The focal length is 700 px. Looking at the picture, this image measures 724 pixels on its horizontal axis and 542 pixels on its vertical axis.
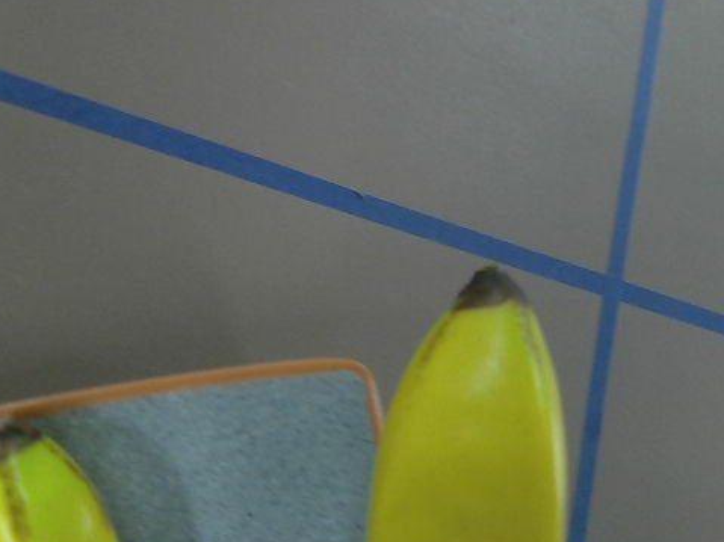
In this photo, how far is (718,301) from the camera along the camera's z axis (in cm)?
36.0

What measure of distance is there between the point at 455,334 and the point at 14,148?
187mm

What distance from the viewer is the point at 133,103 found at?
0.258 m

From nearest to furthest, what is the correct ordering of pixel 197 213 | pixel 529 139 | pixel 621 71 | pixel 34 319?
pixel 34 319
pixel 197 213
pixel 529 139
pixel 621 71

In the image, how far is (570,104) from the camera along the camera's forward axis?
0.332 m

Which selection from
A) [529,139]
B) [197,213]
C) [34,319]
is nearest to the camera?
[34,319]

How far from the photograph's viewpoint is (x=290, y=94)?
28.0 centimetres

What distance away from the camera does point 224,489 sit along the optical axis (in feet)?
0.681

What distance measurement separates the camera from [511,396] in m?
0.115

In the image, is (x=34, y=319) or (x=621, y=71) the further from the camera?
(x=621, y=71)

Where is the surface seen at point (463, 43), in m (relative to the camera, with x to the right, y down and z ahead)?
(0.045, -0.101, 0.312)

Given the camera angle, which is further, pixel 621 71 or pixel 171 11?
pixel 621 71

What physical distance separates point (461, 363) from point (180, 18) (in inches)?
7.99

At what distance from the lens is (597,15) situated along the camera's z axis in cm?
34.2

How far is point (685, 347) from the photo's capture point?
34.9 centimetres

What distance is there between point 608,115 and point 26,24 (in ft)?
0.828

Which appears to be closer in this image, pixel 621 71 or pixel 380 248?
pixel 380 248

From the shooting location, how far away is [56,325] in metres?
0.242

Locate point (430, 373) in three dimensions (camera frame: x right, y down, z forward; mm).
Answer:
(12, 18, 120)

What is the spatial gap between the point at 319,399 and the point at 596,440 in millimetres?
173

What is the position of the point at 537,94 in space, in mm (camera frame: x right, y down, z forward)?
(81, -82, 325)

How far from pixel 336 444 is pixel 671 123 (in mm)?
254

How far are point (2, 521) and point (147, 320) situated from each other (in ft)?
0.326
